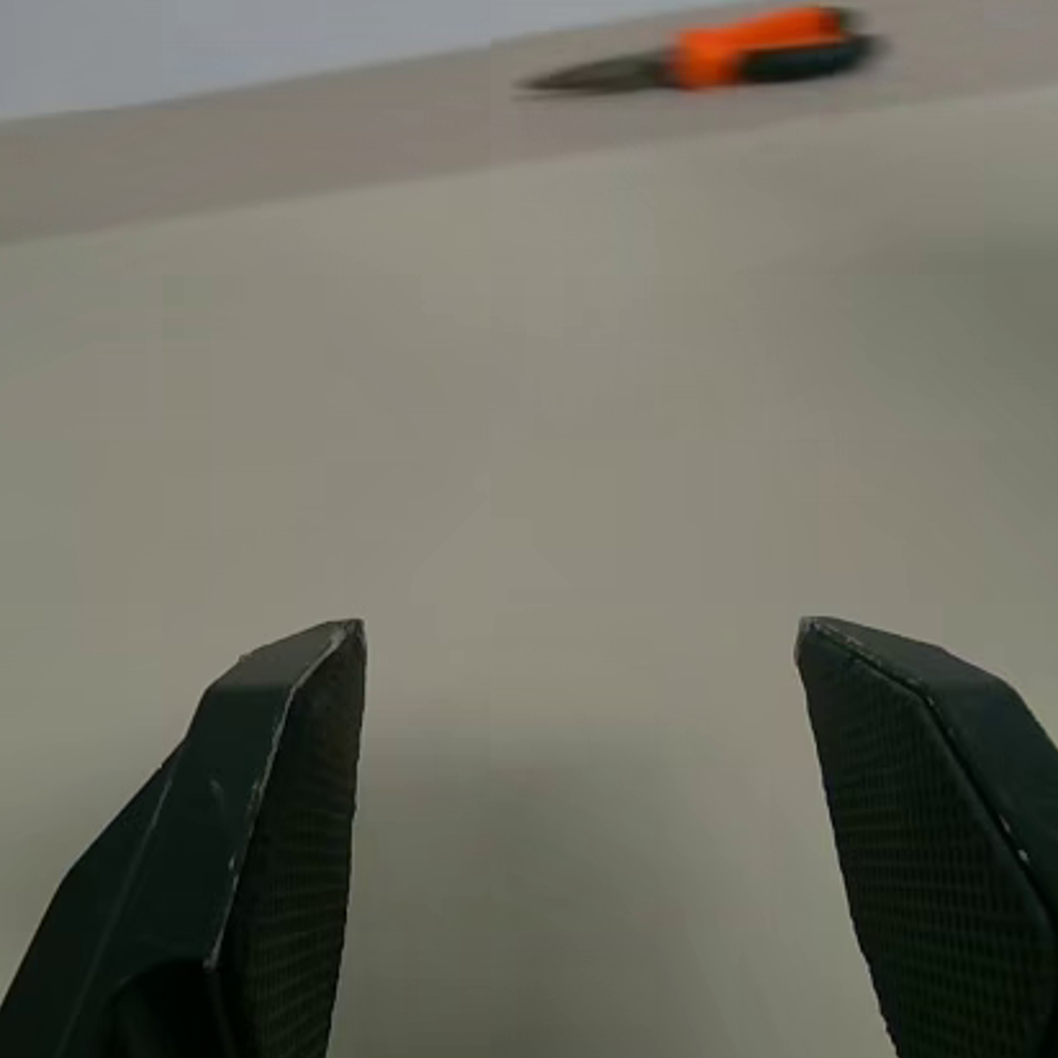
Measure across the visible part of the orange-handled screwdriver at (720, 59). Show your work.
Real size ~ 14.2 cm
Edge pixels: (557, 92), (859, 31)
Apparent size = sqrt((859 - 557)**2 + (92 - 31)**2) = 308 px
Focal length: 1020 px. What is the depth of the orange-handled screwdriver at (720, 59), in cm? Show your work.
Distance from the camera = focal length * real size / apparent size = 1020 * 14.2 / 308 = 47.0 cm
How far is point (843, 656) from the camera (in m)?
0.091
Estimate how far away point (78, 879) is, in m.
0.065
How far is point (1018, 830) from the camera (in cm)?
6.4
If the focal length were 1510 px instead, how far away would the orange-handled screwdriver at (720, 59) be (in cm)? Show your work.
Distance from the camera = focal length * real size / apparent size = 1510 * 14.2 / 308 = 69.6 cm
